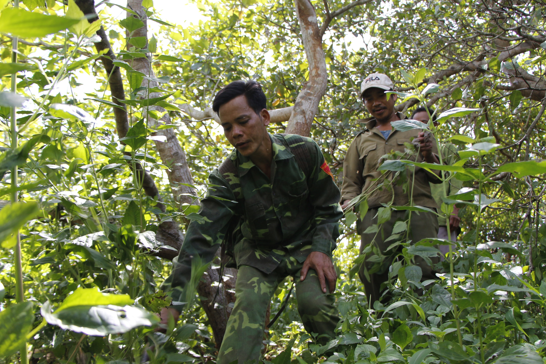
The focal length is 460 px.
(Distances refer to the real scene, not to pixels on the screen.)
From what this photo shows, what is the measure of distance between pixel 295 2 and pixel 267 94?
3.48ft

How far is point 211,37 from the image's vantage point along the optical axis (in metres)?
5.20

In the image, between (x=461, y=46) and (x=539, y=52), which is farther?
(x=461, y=46)

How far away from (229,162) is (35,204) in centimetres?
199

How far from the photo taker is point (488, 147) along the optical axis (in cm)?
84

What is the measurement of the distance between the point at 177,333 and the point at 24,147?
51 cm

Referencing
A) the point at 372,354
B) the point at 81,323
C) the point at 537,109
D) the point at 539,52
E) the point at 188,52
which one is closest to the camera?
the point at 81,323

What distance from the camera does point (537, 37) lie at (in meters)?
2.95

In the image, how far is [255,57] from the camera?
6227 millimetres

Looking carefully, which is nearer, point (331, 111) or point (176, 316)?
point (176, 316)

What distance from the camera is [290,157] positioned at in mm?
2475

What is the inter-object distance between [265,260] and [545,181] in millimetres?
1919

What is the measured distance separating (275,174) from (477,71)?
241 cm

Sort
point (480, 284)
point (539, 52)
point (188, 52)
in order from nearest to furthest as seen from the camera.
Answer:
point (480, 284)
point (539, 52)
point (188, 52)

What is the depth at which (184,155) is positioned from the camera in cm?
297

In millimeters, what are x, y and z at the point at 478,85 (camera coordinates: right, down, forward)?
(987, -466, 2276)

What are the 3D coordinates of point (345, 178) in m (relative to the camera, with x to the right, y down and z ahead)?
(0.54, -0.03, 3.48)

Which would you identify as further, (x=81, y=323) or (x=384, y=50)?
(x=384, y=50)

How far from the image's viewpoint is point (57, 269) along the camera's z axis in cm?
169

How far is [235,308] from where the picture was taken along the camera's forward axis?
2039mm

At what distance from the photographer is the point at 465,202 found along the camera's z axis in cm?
108

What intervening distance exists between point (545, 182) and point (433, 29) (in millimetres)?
2551

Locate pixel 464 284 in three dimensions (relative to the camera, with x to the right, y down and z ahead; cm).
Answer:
(64, 35, 158)
